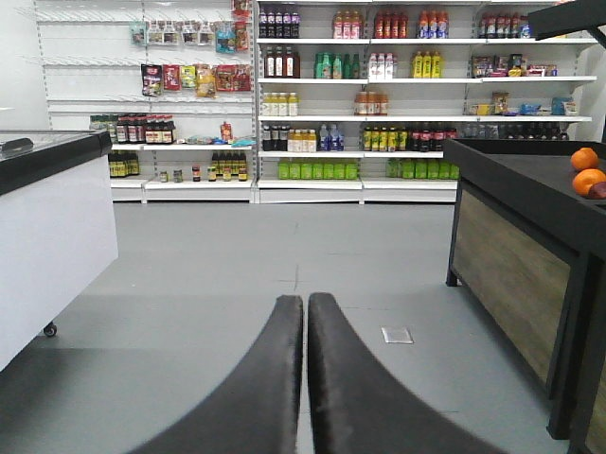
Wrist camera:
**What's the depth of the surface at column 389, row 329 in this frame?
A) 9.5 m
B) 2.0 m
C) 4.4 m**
B) 2.0 m

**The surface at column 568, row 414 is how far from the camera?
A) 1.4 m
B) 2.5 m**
A) 1.4 m

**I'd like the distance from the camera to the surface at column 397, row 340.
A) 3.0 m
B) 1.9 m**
B) 1.9 m

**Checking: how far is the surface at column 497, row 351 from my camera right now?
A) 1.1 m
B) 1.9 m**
B) 1.9 m

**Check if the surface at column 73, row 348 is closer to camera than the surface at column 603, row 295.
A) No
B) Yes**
A) No

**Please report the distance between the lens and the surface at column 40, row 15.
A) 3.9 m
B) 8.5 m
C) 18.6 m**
A) 3.9 m

